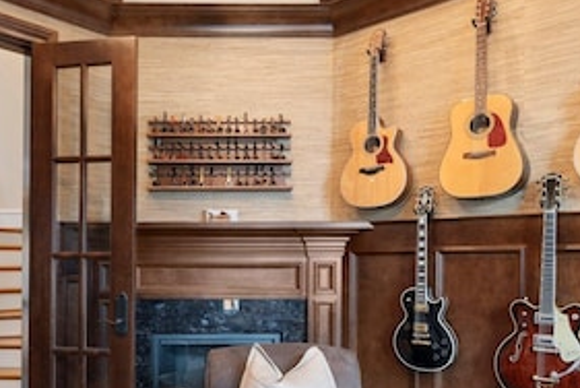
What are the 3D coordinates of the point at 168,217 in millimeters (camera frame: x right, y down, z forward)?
(-796, 165, 3381)

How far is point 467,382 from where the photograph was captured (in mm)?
2862

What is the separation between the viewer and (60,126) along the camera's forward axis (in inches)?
120

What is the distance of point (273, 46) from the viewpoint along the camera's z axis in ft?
11.8

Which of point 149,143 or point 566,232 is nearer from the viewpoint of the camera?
point 566,232

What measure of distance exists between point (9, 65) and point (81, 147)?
308 centimetres

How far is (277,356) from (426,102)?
5.41ft

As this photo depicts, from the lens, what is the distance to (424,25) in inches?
130

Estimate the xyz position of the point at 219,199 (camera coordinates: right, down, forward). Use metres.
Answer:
(-0.47, 0.05, 3.44)

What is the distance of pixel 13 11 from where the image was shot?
3.04m

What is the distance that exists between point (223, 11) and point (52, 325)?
85.5 inches

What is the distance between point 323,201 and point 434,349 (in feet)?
3.74

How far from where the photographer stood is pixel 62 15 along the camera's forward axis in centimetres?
326

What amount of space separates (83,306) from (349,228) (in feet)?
5.18

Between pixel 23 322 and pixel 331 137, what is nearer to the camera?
pixel 23 322

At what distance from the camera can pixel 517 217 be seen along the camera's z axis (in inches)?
111

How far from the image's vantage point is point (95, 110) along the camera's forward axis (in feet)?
10.0

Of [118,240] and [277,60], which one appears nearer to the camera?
[118,240]

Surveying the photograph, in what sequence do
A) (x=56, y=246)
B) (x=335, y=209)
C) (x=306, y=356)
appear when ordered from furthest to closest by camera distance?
(x=335, y=209)
(x=56, y=246)
(x=306, y=356)

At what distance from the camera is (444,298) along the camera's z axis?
9.79 feet

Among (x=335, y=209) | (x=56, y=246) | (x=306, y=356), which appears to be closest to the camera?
(x=306, y=356)

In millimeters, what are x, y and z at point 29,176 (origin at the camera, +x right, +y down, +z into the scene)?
(-1513, -94, 2986)

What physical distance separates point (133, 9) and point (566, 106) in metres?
2.51
